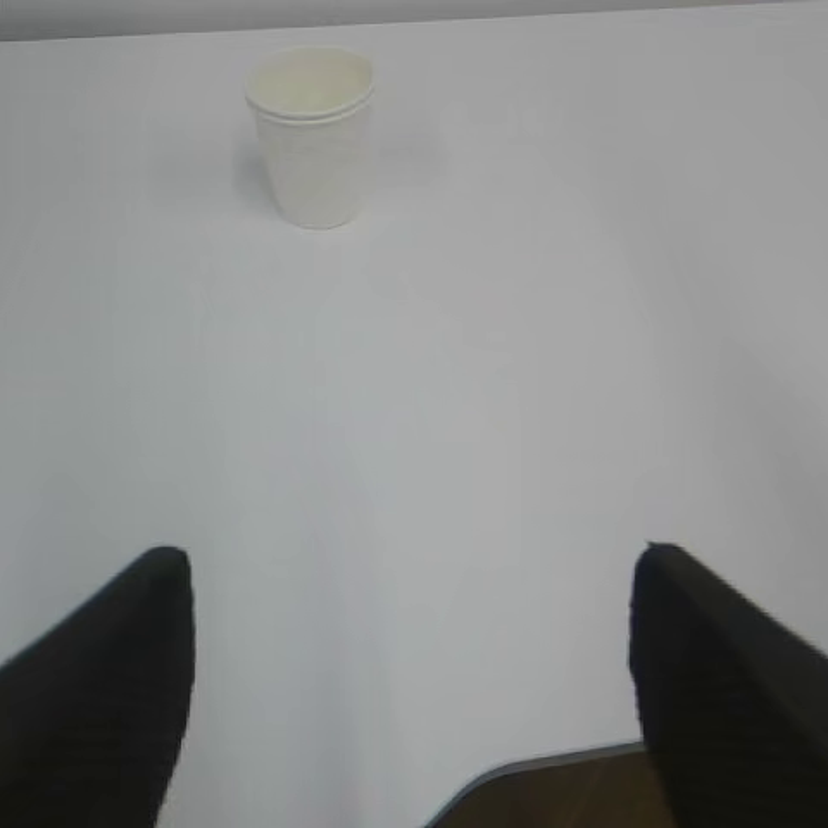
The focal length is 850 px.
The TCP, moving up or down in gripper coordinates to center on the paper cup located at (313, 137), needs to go 0.04 m up.
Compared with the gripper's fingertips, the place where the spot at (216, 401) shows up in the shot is higher.
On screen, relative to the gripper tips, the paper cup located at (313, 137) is higher.
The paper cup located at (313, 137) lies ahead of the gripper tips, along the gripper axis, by 0.38 m.
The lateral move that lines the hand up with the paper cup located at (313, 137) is 0.05 m to the left.
